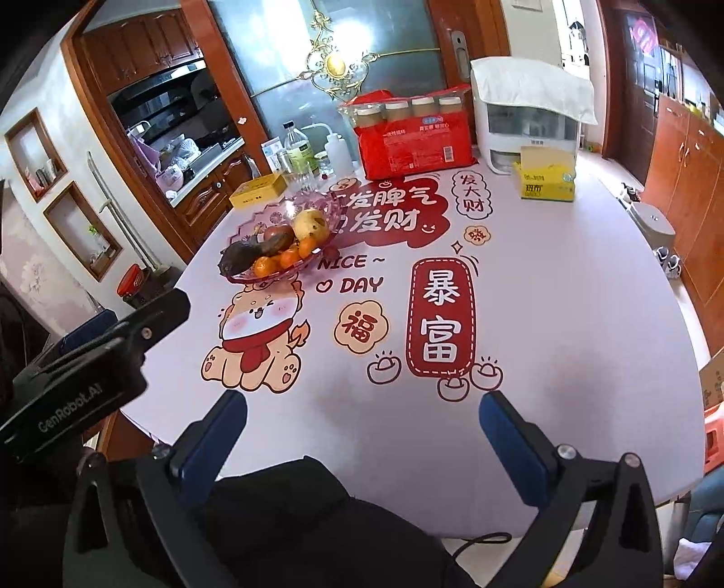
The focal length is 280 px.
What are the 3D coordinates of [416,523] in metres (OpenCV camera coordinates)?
(0.058, 0.228, 0.230)

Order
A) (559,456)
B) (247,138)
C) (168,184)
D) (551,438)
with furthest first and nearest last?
(168,184), (247,138), (551,438), (559,456)

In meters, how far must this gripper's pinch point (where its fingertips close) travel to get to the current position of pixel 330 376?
0.247

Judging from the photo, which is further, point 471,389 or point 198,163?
point 198,163

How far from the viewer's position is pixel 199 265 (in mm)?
656

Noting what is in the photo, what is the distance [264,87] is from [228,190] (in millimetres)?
1204

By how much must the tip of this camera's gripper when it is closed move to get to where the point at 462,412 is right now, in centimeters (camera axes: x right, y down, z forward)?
(11.5, 8.1, 16.4)

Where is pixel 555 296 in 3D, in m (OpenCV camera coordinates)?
(0.289, -0.023, 0.343)

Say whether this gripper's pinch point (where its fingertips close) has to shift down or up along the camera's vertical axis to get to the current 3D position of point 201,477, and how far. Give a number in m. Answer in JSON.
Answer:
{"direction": "down", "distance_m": 0.021}

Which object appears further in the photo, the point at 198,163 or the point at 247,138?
the point at 198,163

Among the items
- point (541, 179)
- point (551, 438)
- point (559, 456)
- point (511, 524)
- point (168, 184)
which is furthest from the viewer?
point (168, 184)

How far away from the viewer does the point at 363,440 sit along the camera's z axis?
30.4 centimetres

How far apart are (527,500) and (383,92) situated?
0.747 meters

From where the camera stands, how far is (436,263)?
0.440 meters

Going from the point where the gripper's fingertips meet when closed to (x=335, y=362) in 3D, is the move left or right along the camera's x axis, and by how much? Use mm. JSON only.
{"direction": "left", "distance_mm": 39}

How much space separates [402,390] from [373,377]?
0.042 metres

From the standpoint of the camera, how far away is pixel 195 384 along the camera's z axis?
0.417m

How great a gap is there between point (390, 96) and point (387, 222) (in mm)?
343

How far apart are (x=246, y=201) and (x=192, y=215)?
3.012 feet

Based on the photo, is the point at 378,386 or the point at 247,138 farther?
the point at 247,138

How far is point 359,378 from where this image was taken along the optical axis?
13.95 inches

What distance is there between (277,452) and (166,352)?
1.232 ft

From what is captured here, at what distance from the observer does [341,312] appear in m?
0.429

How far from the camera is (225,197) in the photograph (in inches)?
64.00

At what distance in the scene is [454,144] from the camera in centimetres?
56.7

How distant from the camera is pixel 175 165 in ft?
4.034

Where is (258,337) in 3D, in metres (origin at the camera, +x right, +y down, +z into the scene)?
(-0.177, 0.043, 0.443)
